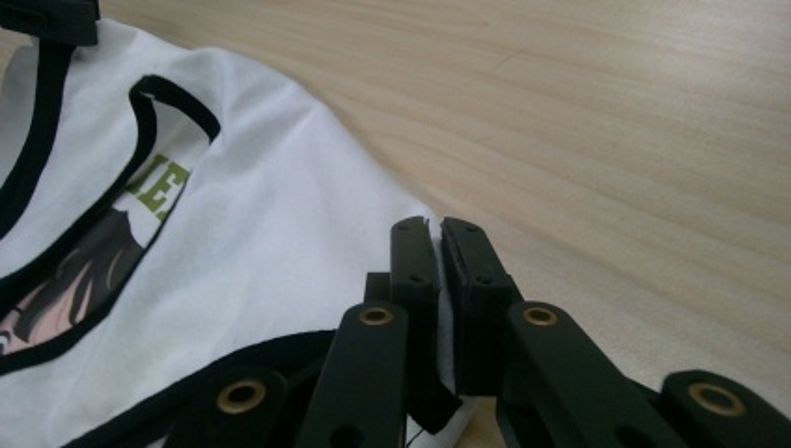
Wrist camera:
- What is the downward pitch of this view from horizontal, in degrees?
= 56
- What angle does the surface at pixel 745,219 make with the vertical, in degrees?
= 90
